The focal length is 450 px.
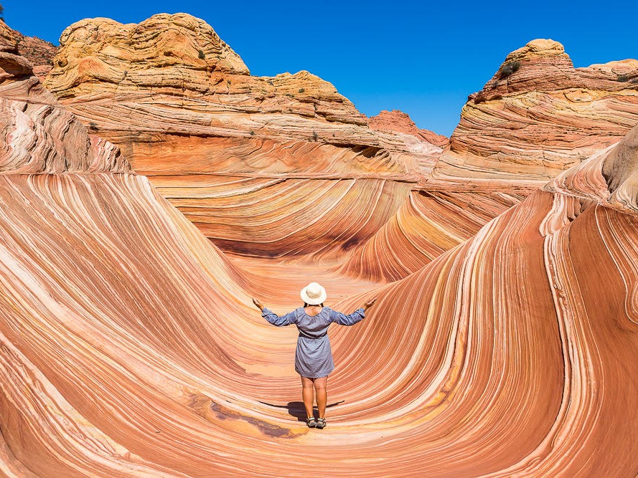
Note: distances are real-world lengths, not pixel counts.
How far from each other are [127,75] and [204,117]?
10.6ft

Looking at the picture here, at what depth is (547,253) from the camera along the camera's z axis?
505cm

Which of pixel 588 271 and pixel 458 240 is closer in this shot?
pixel 588 271

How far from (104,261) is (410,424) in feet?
12.8

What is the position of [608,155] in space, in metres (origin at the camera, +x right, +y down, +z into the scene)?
(4.76, -1.37, 7.45)

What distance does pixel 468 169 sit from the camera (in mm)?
14292

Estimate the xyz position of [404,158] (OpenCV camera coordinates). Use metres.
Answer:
(4.44, -4.18, 23.55)

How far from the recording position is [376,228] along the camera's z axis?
52.0 feet

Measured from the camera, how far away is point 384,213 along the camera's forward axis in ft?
53.6

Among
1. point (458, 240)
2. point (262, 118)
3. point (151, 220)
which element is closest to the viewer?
point (151, 220)

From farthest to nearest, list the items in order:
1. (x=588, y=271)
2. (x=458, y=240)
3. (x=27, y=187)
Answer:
(x=458, y=240), (x=27, y=187), (x=588, y=271)

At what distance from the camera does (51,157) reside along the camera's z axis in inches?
275

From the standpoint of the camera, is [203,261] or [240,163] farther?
[240,163]

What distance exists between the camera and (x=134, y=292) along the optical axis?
541cm

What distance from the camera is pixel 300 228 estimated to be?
14.5m

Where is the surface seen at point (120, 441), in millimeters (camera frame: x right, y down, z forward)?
(-1249, 1271, 2829)

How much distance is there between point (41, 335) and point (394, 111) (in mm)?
48325

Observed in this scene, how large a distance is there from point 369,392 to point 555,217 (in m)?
3.60

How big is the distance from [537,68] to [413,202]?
7.78 m

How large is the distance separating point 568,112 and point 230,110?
11199 millimetres

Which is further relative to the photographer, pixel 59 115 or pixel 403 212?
pixel 403 212

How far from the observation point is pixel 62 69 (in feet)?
53.4

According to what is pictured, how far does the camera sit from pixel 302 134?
16074 mm
